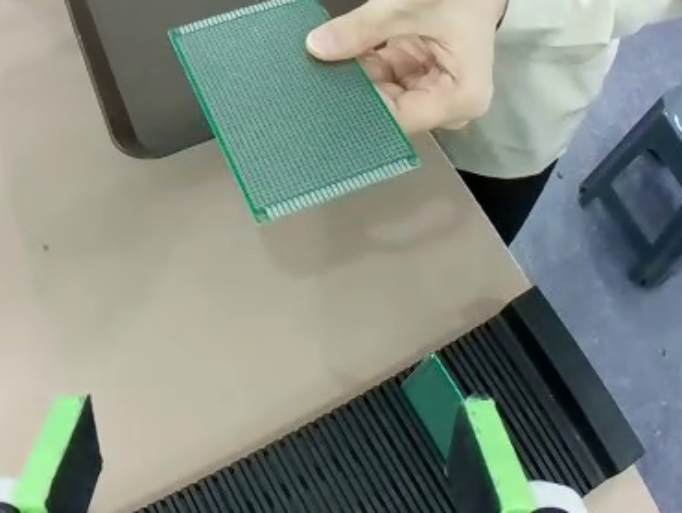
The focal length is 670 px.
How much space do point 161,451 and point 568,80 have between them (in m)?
0.538

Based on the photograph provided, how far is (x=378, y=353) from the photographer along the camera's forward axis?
58.8 cm

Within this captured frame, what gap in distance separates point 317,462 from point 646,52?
1833 millimetres

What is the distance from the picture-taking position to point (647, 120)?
135.2 centimetres

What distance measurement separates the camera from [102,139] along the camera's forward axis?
26.58 inches

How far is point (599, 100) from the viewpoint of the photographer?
5.818 feet

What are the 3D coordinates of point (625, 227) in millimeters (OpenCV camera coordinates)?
(731, -67, 1586)

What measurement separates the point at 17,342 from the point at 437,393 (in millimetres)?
395

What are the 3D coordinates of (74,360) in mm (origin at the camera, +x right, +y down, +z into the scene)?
(-247, 100, 577)

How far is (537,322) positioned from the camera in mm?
558

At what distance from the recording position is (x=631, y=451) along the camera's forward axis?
0.514m

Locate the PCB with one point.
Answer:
[282, 109]

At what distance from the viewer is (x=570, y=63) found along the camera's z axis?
61.8 centimetres

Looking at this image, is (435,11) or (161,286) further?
(161,286)

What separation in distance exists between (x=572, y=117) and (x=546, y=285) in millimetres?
881

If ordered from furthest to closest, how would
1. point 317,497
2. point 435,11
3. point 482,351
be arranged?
point 482,351
point 317,497
point 435,11

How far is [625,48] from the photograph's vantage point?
6.086ft

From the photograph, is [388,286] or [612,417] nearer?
[612,417]
